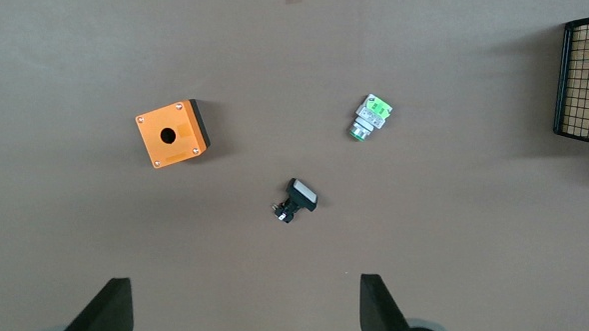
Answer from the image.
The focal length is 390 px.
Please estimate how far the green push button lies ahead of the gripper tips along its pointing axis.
38.0 cm

